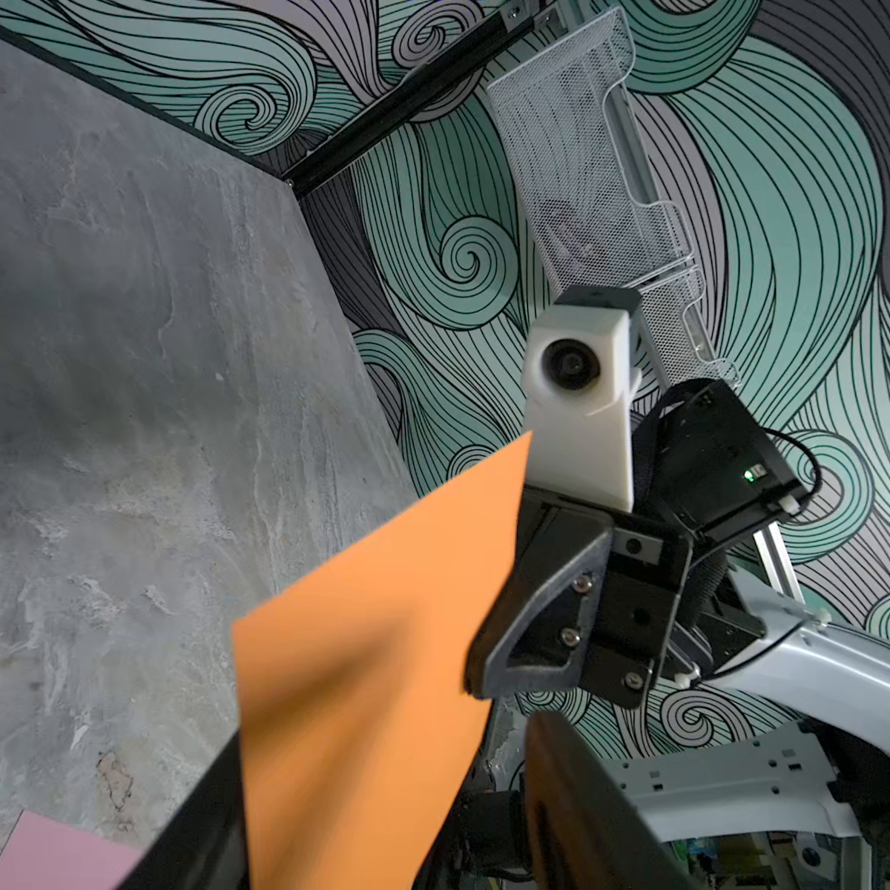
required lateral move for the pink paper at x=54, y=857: Left.
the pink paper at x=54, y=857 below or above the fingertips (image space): Below.
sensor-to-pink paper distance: 230 millimetres.
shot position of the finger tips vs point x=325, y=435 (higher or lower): Lower.
